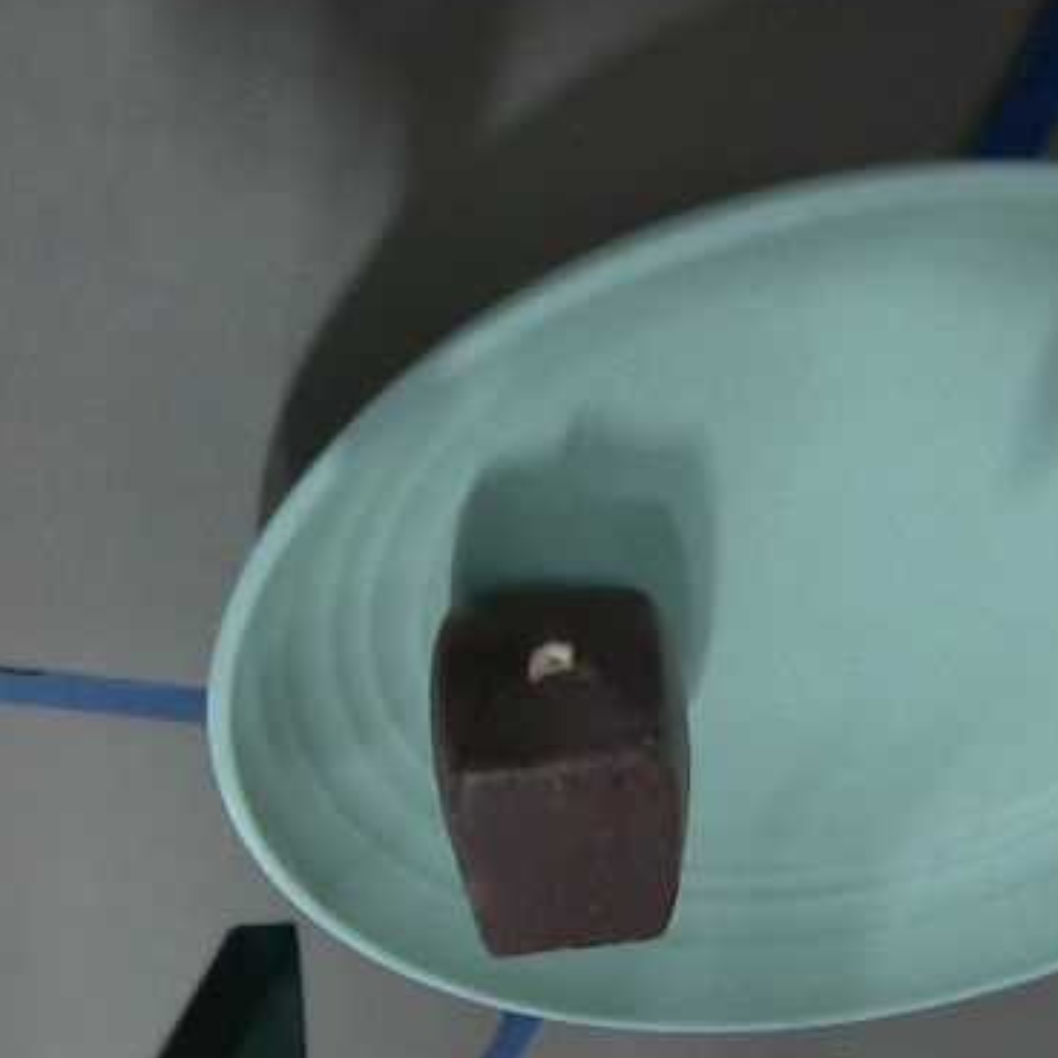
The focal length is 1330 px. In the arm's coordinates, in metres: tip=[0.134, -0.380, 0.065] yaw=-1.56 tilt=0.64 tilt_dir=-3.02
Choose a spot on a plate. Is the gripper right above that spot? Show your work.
Plate: at (1053, 504)
Where the gripper would land: (672, 767)
Gap right in the image: about 0.065 m
Gap up in the image: about 0.006 m
Image right, in the arm's axes = (cos(yaw), sin(yaw)) = (cos(-1.56), sin(-1.56)) = (0.011, -1.000)
Image up, in the arm's axes = (-sin(yaw), cos(yaw)) = (1.000, 0.011)
Move = gap right * image right + gap up * image up = 0.065 * (0.011, -1.000) + 0.006 * (1.000, 0.011) = (0.007, -0.065) m
Target = tip + move = (0.134, -0.380) + (0.007, -0.065) = (0.141, -0.445) m
Length of the move = sqrt(0.007^2 + (-0.065)^2) = 0.065 m
Lined up (within 0.02 m)? 0.065 >= 0.02, so no
